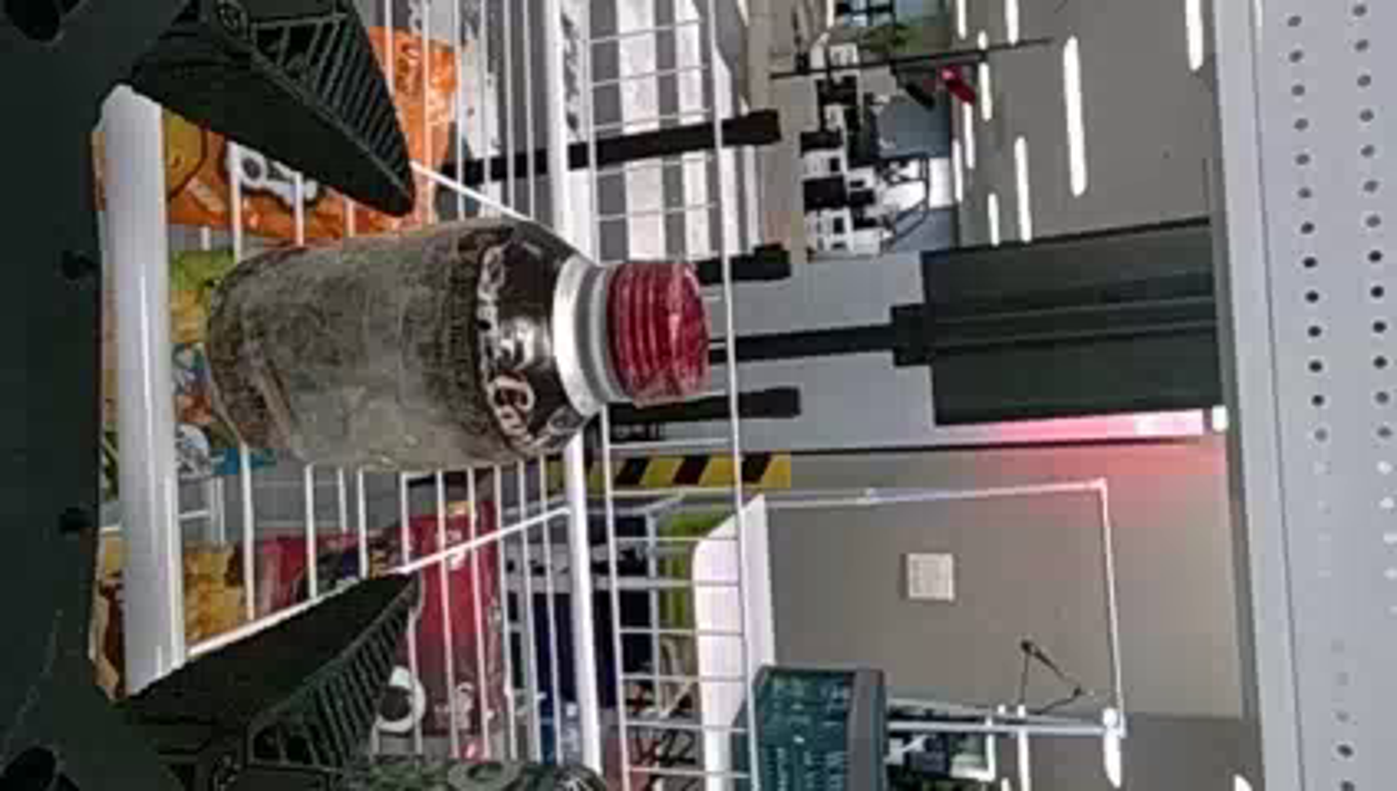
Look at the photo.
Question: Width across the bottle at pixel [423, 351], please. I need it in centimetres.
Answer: 6.1

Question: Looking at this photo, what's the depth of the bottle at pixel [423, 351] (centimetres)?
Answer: 16.6

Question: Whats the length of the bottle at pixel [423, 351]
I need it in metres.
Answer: 0.127

